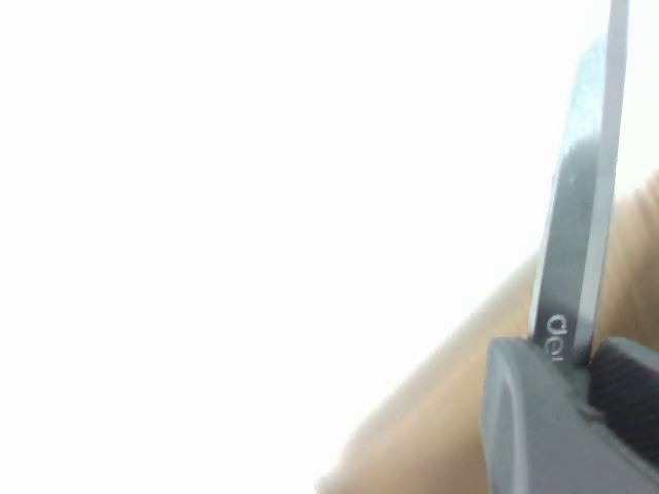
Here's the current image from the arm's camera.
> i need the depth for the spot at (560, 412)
About 3 in from the camera.
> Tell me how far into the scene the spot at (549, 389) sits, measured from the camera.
About 4 in.
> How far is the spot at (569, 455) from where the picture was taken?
Estimated at 3 in.
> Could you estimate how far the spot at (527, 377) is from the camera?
Close to 4 in.
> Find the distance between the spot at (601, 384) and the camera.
I'd estimate 4 in.
